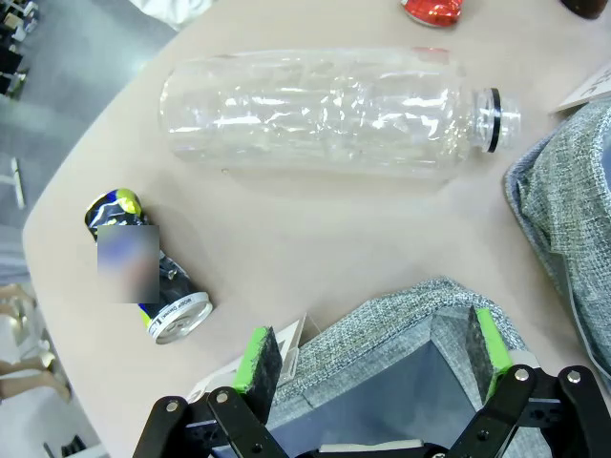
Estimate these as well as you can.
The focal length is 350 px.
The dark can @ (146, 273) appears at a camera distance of 9.5 inches.
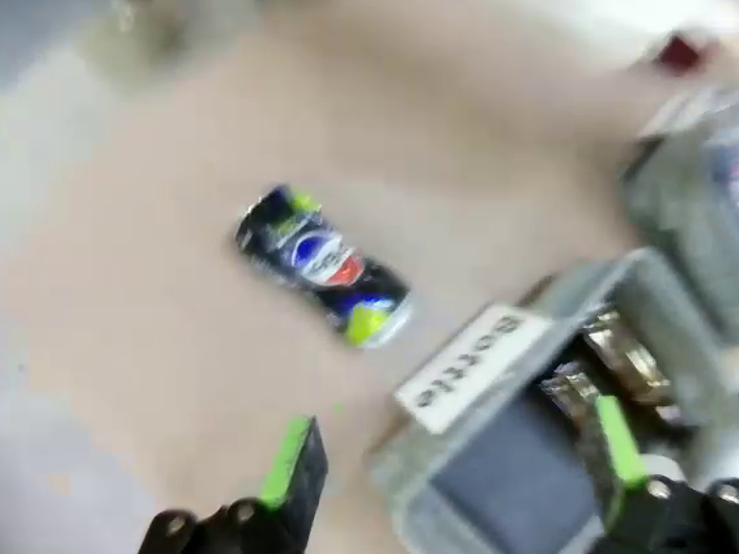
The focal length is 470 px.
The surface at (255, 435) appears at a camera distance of 13.5 inches.
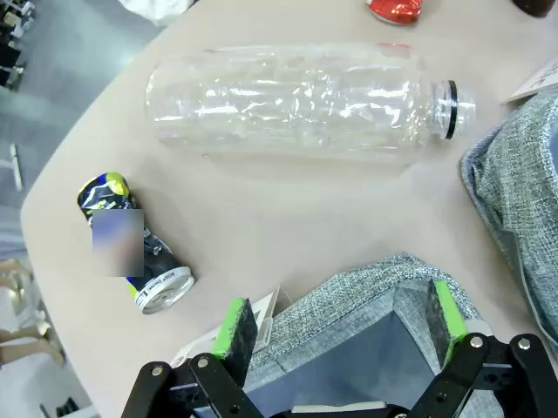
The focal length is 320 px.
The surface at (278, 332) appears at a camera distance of 7.6 inches.
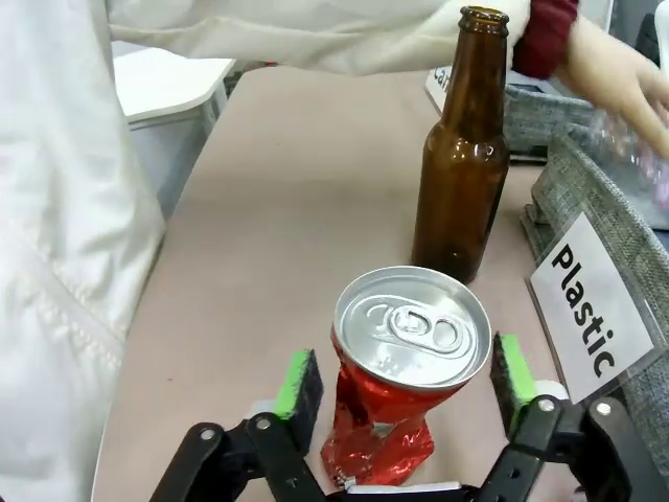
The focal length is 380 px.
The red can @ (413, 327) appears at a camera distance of 4.7 inches.
